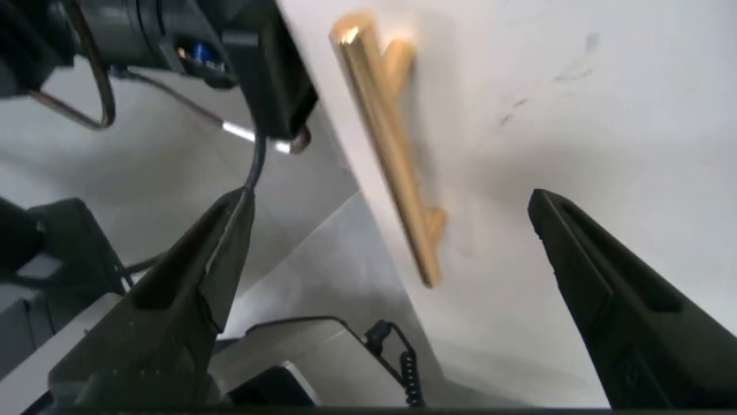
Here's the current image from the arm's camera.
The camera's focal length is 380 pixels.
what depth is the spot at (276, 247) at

About 909 millimeters from the camera.

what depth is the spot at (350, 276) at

About 870 millimeters from the camera.

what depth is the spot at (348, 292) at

About 853 millimeters from the camera.

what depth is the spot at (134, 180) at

About 641 millimeters from the camera.

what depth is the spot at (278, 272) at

About 945 millimeters from the camera.

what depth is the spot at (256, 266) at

About 898 millimeters from the camera.

